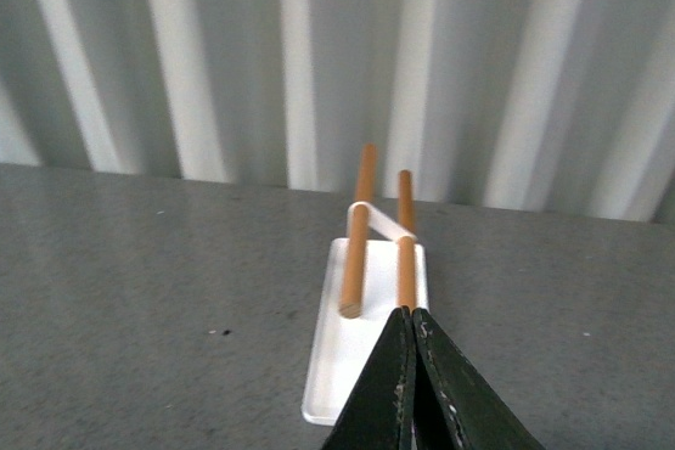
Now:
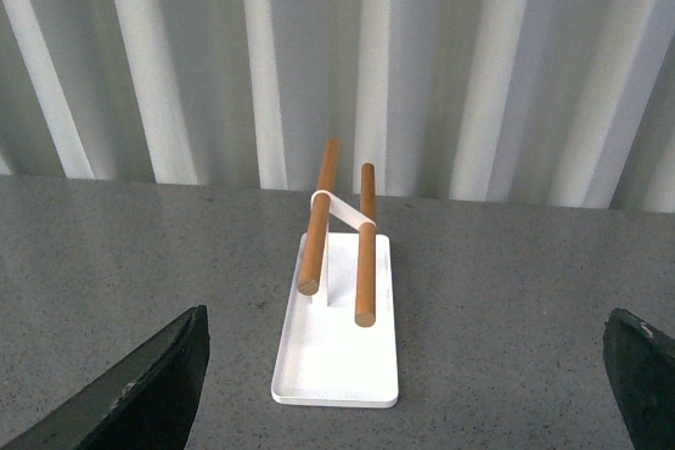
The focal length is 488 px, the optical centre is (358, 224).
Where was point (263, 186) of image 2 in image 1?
[292, 186]
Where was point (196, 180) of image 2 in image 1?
[224, 178]
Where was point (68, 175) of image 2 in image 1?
[96, 168]
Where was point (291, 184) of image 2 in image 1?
[321, 185]
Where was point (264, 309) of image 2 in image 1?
[294, 319]
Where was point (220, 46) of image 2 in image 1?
[254, 42]
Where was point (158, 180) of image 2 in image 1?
[186, 176]
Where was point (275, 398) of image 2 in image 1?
[306, 417]
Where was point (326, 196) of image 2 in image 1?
[365, 208]
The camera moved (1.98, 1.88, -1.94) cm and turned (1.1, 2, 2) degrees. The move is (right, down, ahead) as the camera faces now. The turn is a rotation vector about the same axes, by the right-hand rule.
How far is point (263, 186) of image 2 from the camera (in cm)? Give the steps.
Same point in image 1: (292, 186)
Lens distortion: small
Corrected for the turn = (292, 186) rotated by (-1.1, -2, -2) degrees = (274, 198)
Shift in y = 198 - 186 = 12 px
Pixels from centre = 198 - 224 = -26 px
Depth = (focal length × move down - pixels from centre × move ahead) / shift = (488 × 1.88 - (-26) × (-1.94)) / 12 = (917.44 - 50.44) / 12 = 867 / 12 = 72.2 cm
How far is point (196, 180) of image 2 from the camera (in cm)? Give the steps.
Same point in image 1: (224, 178)
Lens distortion: small
Corrected for the turn = (224, 178) rotated by (-1.1, -2, -2) degrees = (204, 192)
Shift in y = 192 - 180 = 12 px
Pixels from centre = 192 - 224 = -32 px
Depth = (focal length × move down - pixels from centre × move ahead) / shift = (488 × 1.88 - (-32) × (-1.94)) / 12 = (917.44 - 62.08) / 12 = 855.36 / 12 = 71.3 cm
